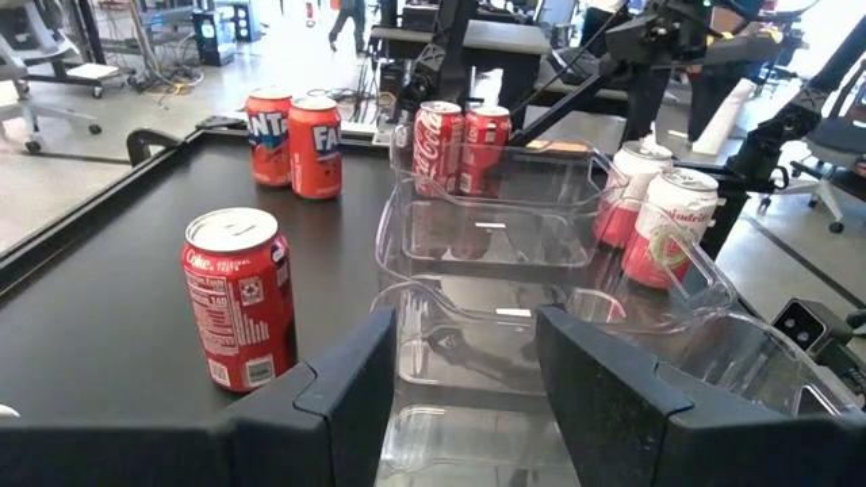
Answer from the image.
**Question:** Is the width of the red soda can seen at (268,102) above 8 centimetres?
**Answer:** No.

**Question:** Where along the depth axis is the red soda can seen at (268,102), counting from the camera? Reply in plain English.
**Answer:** The distance from the camera to the red soda can seen at (268,102) is 56.2 centimetres.

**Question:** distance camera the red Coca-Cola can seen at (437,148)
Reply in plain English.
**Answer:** The red Coca-Cola can seen at (437,148) has a depth from the camera of 60.9 centimetres.

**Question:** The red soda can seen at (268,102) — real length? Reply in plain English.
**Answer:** Based on the photo, the length of the red soda can seen at (268,102) is estimated at 12.8 centimetres.

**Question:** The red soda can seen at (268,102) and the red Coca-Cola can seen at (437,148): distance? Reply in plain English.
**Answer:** As the crow flies, the red soda can seen at (268,102) to the red Coca-Cola can seen at (437,148) is 22.8 centimetres.

